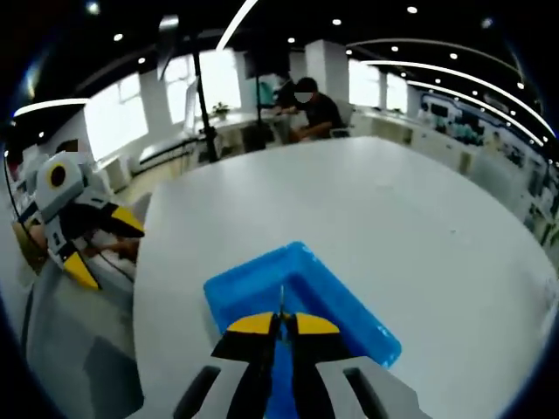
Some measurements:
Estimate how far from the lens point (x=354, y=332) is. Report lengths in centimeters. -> Around 15.6cm.
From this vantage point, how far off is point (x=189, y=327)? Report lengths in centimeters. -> Around 18.1cm.
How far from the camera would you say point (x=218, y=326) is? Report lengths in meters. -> Around 0.141m.
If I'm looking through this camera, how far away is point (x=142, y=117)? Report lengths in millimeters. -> Around 2582mm.
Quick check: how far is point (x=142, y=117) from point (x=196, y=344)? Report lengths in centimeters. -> Around 440.6cm.
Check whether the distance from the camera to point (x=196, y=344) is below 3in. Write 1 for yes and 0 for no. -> 0
